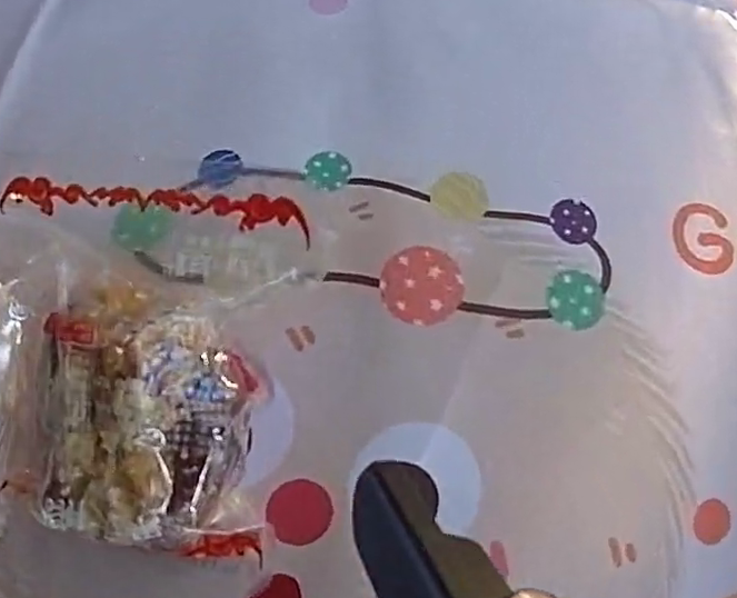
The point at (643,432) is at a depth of 5.9 in.
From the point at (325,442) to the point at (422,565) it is 2.4 in.
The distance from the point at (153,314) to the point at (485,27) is 5.5 in.
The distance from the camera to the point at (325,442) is 6.0 in.
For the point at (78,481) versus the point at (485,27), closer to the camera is the point at (78,481).
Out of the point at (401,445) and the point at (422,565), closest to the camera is the point at (422,565).
